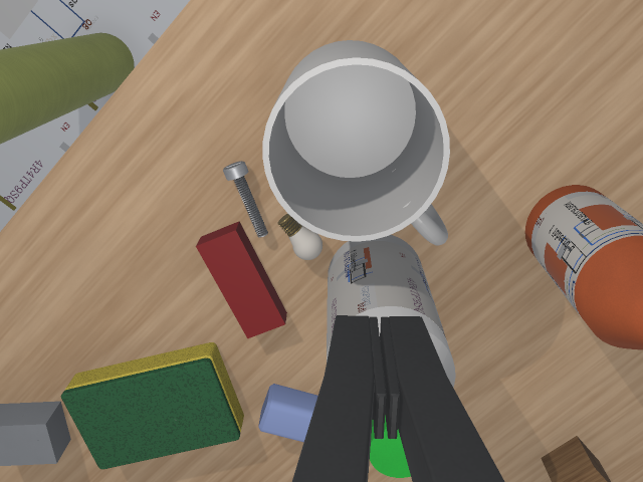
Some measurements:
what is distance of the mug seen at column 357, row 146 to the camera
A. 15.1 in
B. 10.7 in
A. 15.1 in

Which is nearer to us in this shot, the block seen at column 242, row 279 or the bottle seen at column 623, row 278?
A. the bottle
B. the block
A. the bottle

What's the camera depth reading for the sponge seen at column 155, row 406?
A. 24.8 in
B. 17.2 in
B. 17.2 in

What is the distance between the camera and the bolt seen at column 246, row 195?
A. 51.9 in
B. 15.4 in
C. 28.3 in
B. 15.4 in

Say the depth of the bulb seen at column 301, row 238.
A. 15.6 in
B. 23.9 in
A. 15.6 in

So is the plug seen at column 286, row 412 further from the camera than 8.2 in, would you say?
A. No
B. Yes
B. Yes

